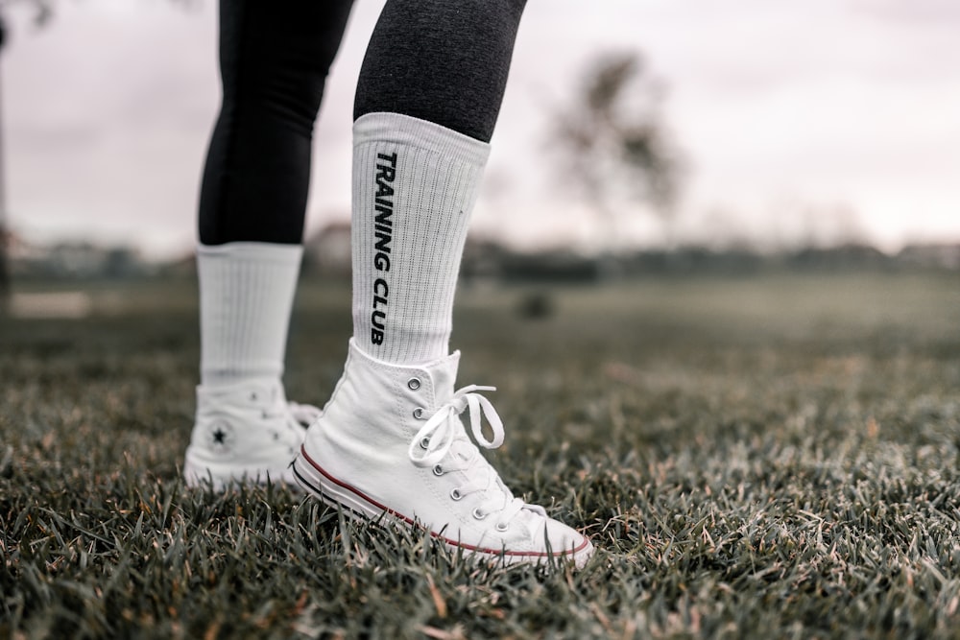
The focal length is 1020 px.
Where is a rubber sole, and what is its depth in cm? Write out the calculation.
Location: (378, 512)
Opposite edges: (295, 478), (580, 567)
Apparent size = sqrt((580 - 295)^2 + (567 - 478)^2) = 299 px
Real size ≈ 25.8 cm
Distance = focal length * real size / apparent size = 1020 * 25.8 / 299 = 88.0 cm
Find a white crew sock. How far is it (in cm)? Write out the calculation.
Location: (409, 232)
Opposite edges: (399, 363), (417, 119)
Apparent size = sqrt((417 - 399)^2 + (363 - 119)^2) = 245 px
Real size ≈ 20.3 cm
Distance = focal length * real size / apparent size = 1020 * 20.3 / 245 = 84.5 cm
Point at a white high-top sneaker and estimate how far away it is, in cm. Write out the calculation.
Location: (423, 463)
Opposite edges: (331, 400), (582, 564)
Apparent size = sqrt((582 - 331)^2 + (564 - 400)^2) = 300 px
Real size ≈ 25.5 cm
Distance = focal length * real size / apparent size = 1020 * 25.5 / 300 = 86.7 cm
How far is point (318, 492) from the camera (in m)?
0.898
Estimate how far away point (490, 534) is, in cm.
84.8
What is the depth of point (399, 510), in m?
0.875
